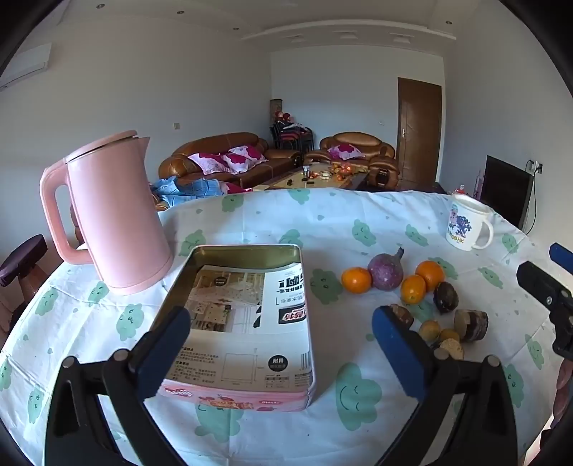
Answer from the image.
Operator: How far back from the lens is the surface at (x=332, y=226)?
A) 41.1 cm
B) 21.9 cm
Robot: A
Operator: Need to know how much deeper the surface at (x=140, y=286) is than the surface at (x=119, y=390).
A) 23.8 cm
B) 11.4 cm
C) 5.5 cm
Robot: A
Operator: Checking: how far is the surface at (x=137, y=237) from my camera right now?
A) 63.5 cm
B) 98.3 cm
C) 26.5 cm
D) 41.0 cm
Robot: C
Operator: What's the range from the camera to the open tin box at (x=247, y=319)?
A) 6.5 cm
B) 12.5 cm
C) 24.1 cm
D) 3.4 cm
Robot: C
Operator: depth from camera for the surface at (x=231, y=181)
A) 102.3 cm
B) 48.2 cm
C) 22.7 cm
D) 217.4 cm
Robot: D
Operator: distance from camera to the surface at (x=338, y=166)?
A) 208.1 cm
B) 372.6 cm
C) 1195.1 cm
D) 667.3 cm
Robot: A
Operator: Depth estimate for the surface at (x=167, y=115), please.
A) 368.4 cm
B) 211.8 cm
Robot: B
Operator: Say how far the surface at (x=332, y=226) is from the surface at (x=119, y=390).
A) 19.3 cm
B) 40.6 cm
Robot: B
